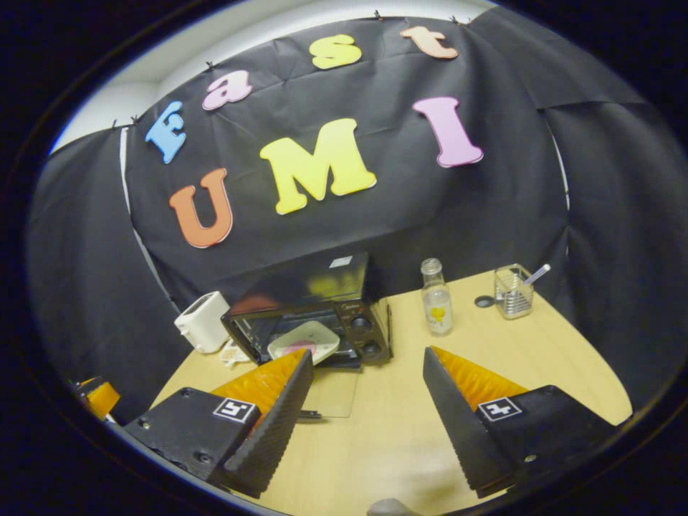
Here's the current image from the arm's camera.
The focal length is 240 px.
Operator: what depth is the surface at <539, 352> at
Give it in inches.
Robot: roughly 10.8in
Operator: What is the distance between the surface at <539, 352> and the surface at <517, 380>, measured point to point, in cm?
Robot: roughly 8.4cm
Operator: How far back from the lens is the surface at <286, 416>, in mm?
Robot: roughly 78mm
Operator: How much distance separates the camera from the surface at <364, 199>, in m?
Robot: roughly 0.699m
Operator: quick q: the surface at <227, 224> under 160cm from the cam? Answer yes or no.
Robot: yes
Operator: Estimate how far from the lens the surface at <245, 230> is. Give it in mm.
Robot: roughly 785mm
